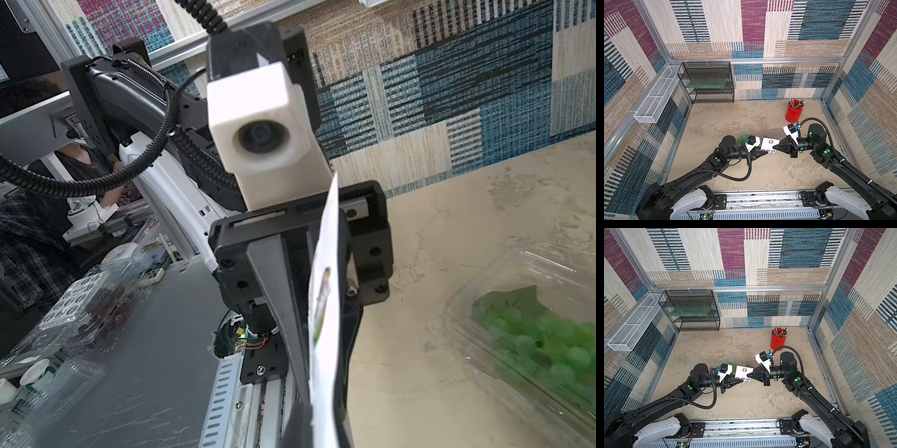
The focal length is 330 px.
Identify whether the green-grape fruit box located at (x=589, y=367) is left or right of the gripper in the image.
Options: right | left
right
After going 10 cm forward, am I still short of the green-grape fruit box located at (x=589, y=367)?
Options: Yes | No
Yes
